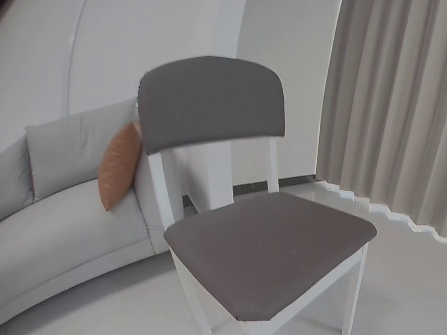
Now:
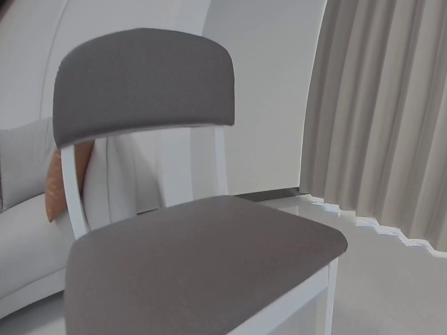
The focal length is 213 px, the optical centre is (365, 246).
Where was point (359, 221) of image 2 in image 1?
[371, 207]
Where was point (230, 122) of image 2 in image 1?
[282, 134]
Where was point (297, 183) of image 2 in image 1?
[314, 171]
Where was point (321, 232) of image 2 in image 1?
[359, 223]
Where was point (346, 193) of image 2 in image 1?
[361, 181]
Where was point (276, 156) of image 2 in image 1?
[295, 145]
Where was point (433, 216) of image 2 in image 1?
[439, 206]
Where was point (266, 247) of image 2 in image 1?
[327, 233]
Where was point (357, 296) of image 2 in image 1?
[372, 272]
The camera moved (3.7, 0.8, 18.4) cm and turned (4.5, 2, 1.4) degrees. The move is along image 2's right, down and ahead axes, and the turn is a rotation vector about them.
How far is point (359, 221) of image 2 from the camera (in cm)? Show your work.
Match in image 1: (371, 207)
Lens distortion: small
Corrected for the turn = (371, 207) rotated by (-4.5, -2, -1.4) degrees = (363, 224)
Disparity in x = 363 − 359 = 4 px, too small to triangulate
Depth by eye ≈ 170.7 cm
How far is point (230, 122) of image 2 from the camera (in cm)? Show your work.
Match in image 1: (282, 134)
Lens distortion: too large to triangulate
Depth by eye ≈ 40.2 cm
